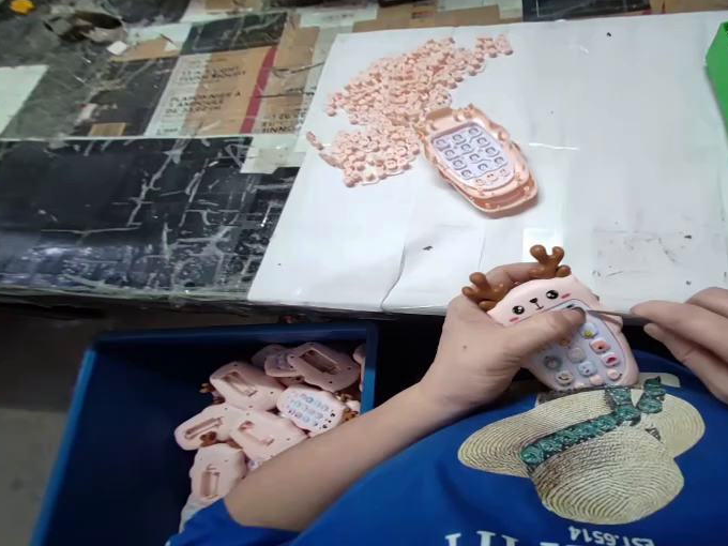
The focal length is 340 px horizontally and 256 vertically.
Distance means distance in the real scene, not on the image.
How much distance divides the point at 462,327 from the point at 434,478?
9.9 centimetres

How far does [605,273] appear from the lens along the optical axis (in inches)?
8.42

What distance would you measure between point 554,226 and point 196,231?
1.101 ft

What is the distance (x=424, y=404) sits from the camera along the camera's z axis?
195 millimetres

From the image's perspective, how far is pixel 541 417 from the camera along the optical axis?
159mm

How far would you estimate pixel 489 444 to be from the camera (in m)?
0.151

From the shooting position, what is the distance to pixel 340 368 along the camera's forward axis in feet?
1.920

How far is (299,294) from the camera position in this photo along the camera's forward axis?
0.328 meters

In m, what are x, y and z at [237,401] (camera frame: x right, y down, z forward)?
(-0.188, 0.272, 0.633)

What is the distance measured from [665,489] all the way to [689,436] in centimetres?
3.5

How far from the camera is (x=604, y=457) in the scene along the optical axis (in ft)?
0.395

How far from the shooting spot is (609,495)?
105 millimetres

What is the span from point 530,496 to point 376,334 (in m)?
0.337

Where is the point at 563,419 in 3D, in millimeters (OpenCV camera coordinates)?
(102, 105, 152)

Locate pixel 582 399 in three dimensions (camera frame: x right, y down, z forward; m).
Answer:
(0.119, 0.096, 0.159)

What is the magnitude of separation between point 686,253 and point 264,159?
0.409 m

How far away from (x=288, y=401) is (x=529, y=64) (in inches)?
26.07

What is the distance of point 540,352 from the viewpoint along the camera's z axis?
0.179 m
